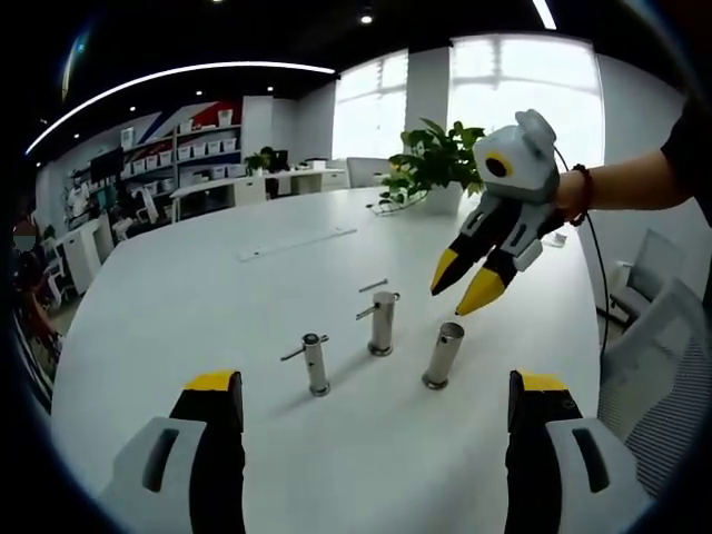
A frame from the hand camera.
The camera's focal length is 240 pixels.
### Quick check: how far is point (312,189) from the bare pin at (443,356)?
Roughly 3614 mm.

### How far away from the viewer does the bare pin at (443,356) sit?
About 174 mm.

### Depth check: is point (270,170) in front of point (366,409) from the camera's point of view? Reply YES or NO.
NO

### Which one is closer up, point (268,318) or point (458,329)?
That would be point (458,329).

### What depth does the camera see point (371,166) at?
Around 1753 mm.

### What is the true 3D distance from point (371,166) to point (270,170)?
2279 mm

